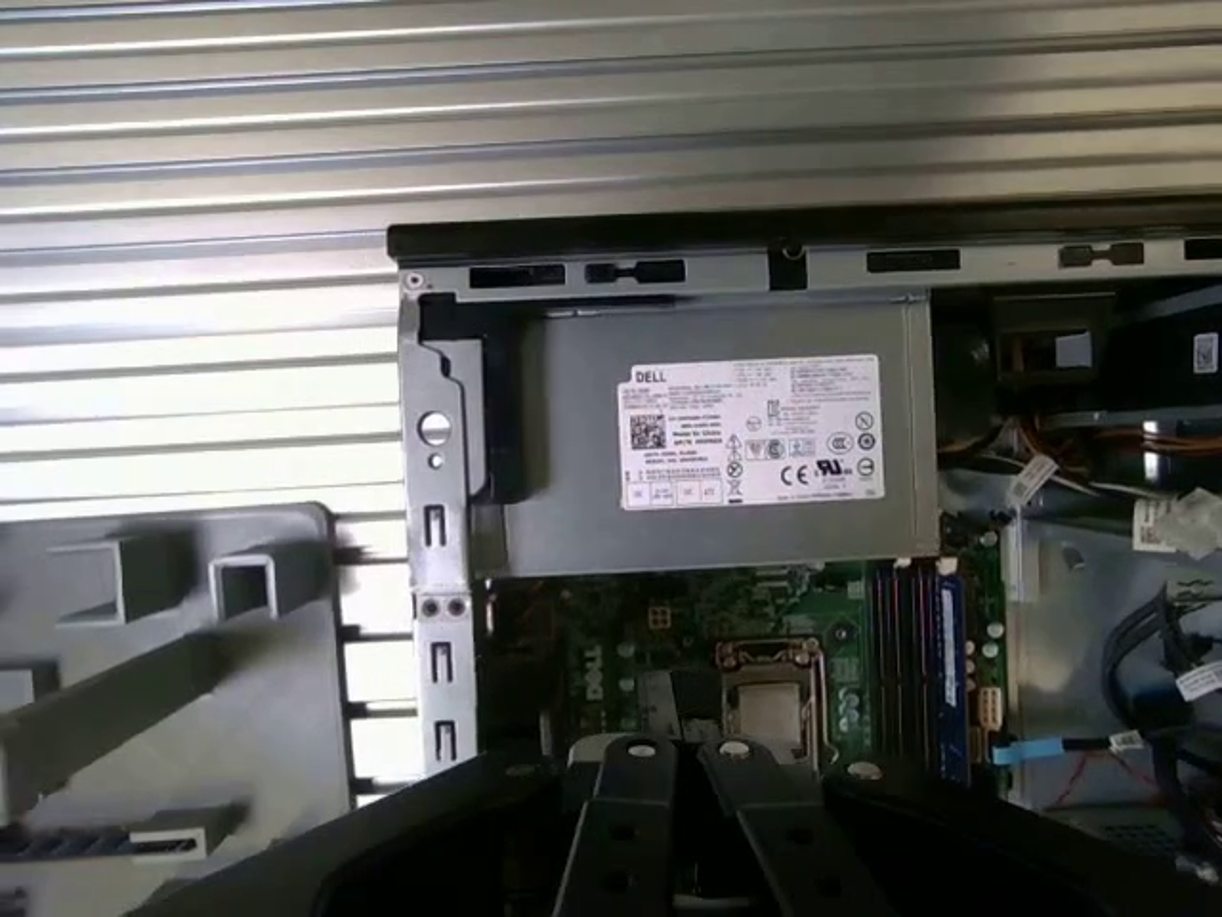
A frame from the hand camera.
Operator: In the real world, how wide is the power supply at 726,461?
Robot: 79 millimetres
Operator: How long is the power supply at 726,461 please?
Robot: 121 millimetres
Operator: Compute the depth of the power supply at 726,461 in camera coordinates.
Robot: 223 millimetres
